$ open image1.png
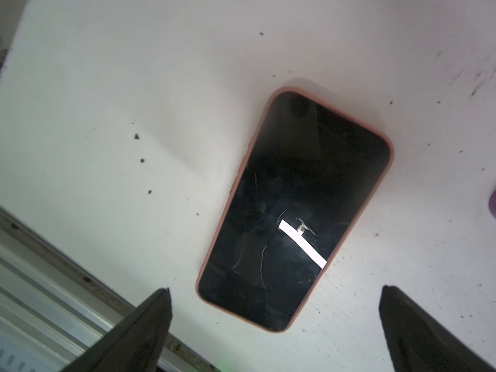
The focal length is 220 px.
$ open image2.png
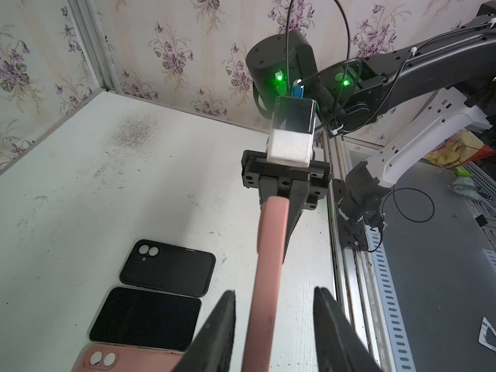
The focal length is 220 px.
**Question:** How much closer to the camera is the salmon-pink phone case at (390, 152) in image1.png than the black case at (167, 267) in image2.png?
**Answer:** 28.5 cm

